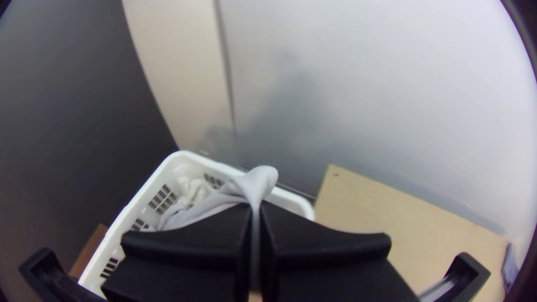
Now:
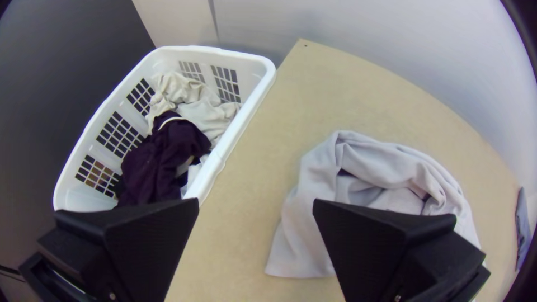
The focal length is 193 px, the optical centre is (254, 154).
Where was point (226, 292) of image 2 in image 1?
out of view
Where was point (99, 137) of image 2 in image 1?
[122, 242]
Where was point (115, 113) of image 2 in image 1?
[137, 220]
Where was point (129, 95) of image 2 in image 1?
[151, 202]
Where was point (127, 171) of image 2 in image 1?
hidden
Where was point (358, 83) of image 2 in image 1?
[379, 217]
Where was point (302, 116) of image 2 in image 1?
hidden
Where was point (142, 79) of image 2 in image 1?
[164, 184]
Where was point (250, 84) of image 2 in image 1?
hidden
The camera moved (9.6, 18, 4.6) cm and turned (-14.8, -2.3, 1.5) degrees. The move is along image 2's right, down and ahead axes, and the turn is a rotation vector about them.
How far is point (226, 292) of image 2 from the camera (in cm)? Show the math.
In image 1: out of view, so can't triangulate
Estimated depth ≈ 20.0 cm
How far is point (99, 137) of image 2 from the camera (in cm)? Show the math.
In image 1: (122, 242)
Lens distortion: too large to triangulate
Estimated depth ≈ 39.9 cm
